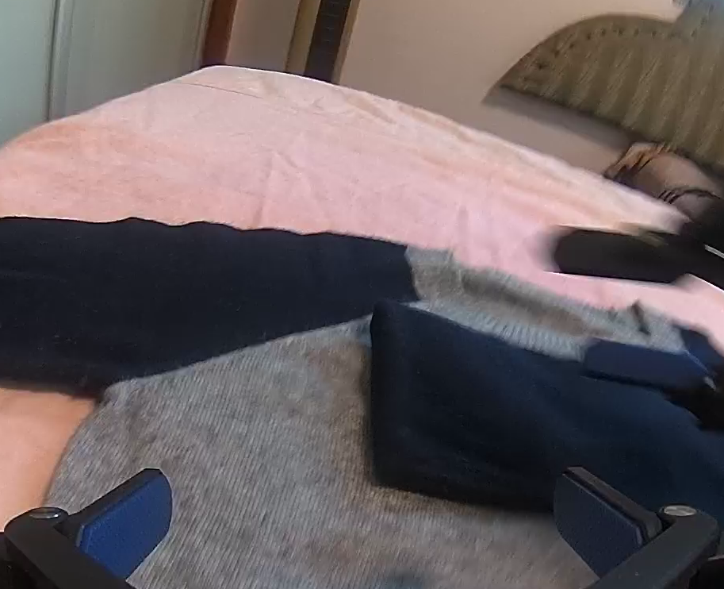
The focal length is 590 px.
Q1. What's the z-distance of the point at <350, 261> from the camera?
A1. From the viewpoint of this photo, the point at <350, 261> is 33.4 centimetres away.

Q2. Who is nearer to the camera, the point at <572, 266> or the point at <21, 346>?
A2. Comparing the point at <572, 266> and the point at <21, 346>, the smaller distance from the camera belongs to the point at <572, 266>.

Q3. How far apart are the point at <373, 152> and the point at <350, 261> in real space, point to point?
A3. The Euclidean distance from the point at <373, 152> to the point at <350, 261> measures 24.3 centimetres.

Q4. Which one is more in the foreground, the point at <499, 481> or the point at <211, 117>?
A4. Of the point at <499, 481> and the point at <211, 117>, the one in front from the camera's view is the point at <499, 481>.

Q5. Is the point at <373, 152> nearer to the camera than the point at <326, 288>, or the other way round?
A5. From the camera's viewpoint, the closer of the point at <326, 288> and the point at <373, 152> is the point at <326, 288>.

Q6. What's the 3D distance the point at <211, 117> to the point at <572, 266>?
A6. The distance from the point at <211, 117> to the point at <572, 266> is 43.8 centimetres.

Q7. Estimate the true distance between the point at <326, 288> and the point at <499, 481>.
A7. A string stretched from the point at <326, 288> to the point at <499, 481> would measure 13.9 centimetres.

